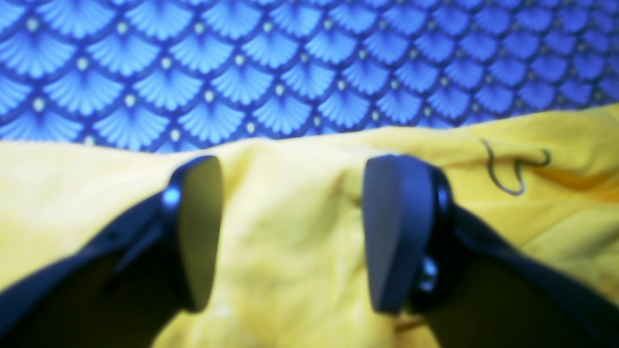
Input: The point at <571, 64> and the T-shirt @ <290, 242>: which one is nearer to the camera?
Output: the T-shirt @ <290, 242>
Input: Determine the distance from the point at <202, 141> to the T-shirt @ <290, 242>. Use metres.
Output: 0.069 metres
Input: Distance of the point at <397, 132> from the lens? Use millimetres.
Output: 208 millimetres
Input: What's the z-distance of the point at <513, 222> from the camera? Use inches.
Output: 8.2 inches
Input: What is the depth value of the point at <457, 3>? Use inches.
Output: 11.0 inches
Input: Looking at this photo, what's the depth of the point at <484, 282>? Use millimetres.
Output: 73 millimetres
